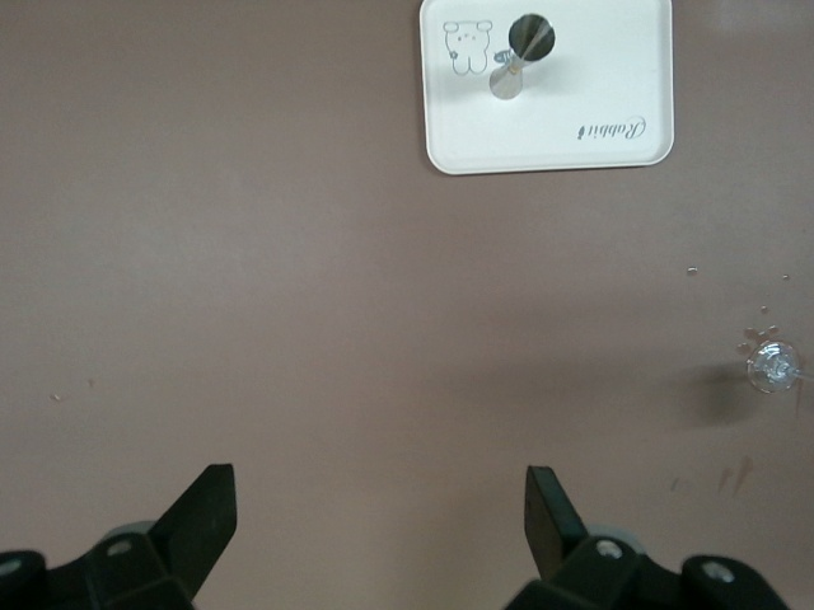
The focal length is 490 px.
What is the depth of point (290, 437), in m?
0.631
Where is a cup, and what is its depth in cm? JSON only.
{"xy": [517, 56], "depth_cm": 51.6}
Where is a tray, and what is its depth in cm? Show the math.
Location: (612, 78)
Edges: (422, 88), (671, 84)
Apparent size = sqrt((671 - 422)**2 + (88 - 84)**2) = 249 px
Actual size ~ 31.3 cm
Distance from the camera = focal length * actual size / apparent size = 490 * 31.3 / 249 = 61.6 cm
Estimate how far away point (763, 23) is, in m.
0.613
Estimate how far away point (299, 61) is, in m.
0.594
